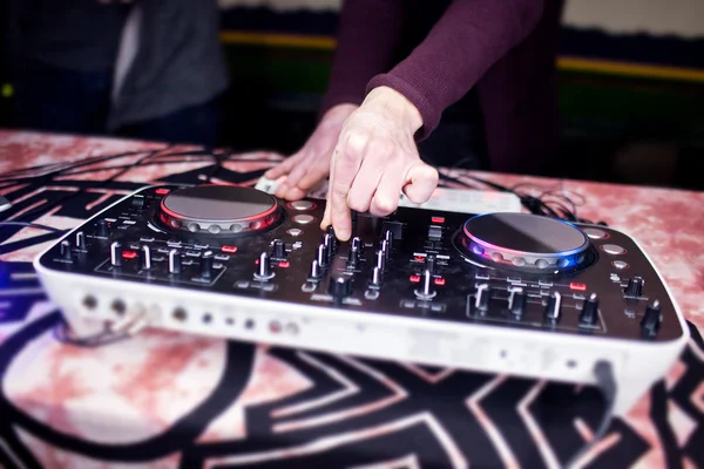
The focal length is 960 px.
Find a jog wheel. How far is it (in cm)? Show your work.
Location: (525, 243)
Opposite edges: (455, 236), (591, 250)
Span in pixels = sqrt((591 - 455)^2 + (250 - 236)^2) = 137 px
Physical span: about 10.7 cm
Distance = focal length * physical span / span in pixels = 960 * 10.7 / 137 = 75.0 cm
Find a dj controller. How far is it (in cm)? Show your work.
Location: (372, 284)
Opposite edges: (39, 256), (682, 317)
Span in pixels = sqrt((682 - 39)^2 + (317 - 256)^2) = 646 px
Physical span: about 47.1 cm
Distance = focal length * physical span / span in pixels = 960 * 47.1 / 646 = 70.0 cm
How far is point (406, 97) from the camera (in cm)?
83.5
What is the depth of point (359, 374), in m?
0.697
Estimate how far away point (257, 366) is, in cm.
70.1
